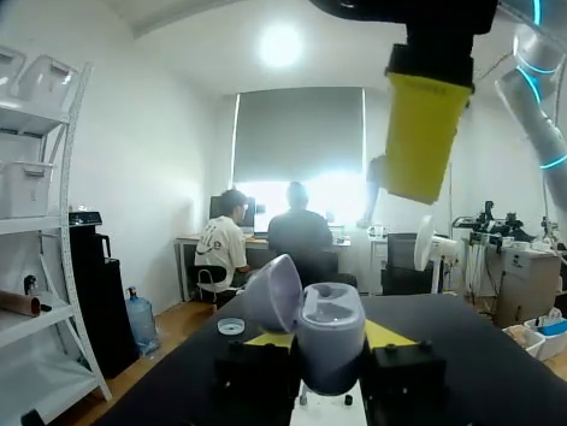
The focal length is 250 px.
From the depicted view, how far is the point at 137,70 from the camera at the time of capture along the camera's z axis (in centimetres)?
174.7

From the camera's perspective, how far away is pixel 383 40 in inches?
68.42

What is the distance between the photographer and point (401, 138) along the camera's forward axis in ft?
0.224

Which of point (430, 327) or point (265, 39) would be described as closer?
point (430, 327)

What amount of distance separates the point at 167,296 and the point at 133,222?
0.832 m

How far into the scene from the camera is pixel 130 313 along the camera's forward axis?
4.654 feet

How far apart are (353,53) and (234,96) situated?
171.7cm

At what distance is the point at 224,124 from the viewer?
316.9 cm

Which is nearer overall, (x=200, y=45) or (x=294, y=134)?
(x=200, y=45)

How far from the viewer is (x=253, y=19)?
5.288ft

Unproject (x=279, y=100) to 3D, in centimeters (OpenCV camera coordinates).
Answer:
(-8.9, -141.1, 297.8)

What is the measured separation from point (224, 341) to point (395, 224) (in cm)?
257.9

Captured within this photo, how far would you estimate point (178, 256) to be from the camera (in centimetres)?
249.4

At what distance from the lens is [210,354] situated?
0.406 m

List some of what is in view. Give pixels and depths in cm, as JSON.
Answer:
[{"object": "lavender earbud case", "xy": [330, 330], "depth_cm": 7.8}]

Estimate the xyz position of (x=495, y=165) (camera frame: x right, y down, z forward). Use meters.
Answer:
(2.496, -0.628, 2.220)

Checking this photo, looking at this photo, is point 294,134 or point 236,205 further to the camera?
point 294,134

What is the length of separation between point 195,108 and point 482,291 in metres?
3.586
